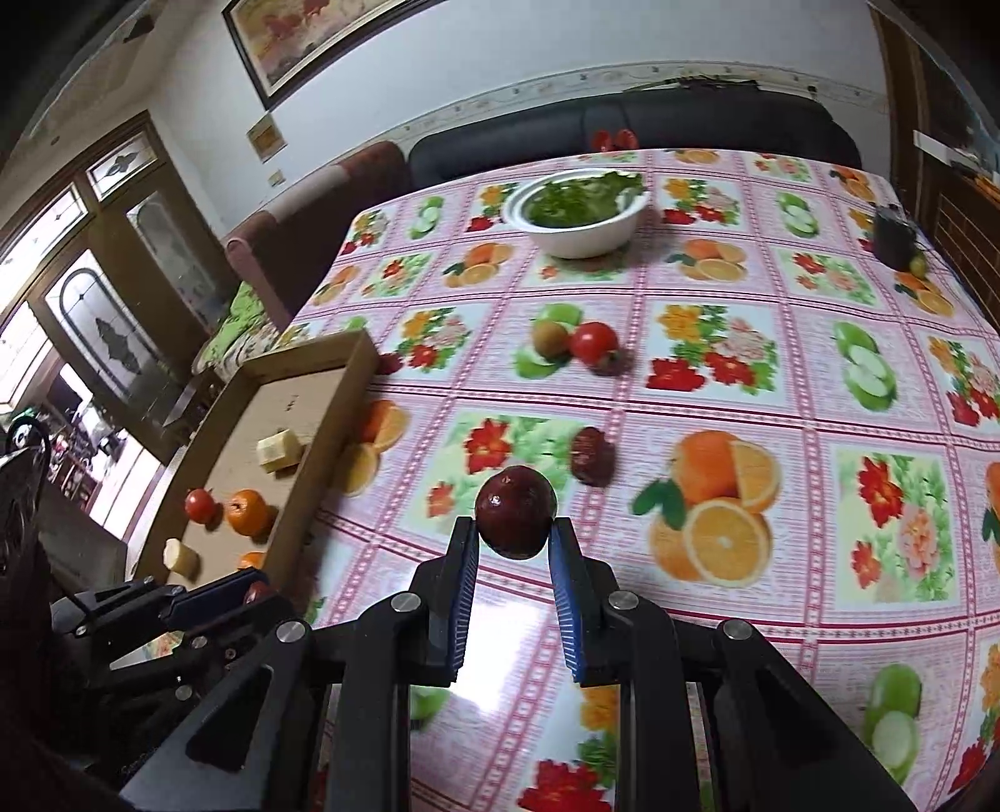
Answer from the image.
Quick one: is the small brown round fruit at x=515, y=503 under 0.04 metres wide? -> yes
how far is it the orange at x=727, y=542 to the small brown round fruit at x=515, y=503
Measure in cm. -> ~11.7 centimetres
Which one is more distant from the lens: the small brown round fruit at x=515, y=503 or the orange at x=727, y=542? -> the orange
